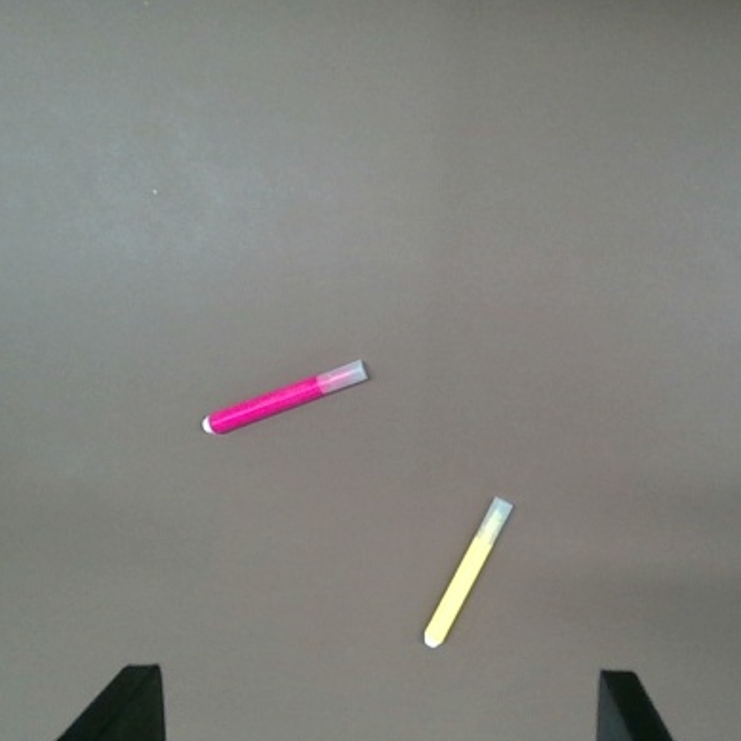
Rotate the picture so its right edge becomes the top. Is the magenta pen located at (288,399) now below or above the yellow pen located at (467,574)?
below
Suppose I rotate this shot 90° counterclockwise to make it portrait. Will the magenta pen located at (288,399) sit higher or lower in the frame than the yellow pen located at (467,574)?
lower
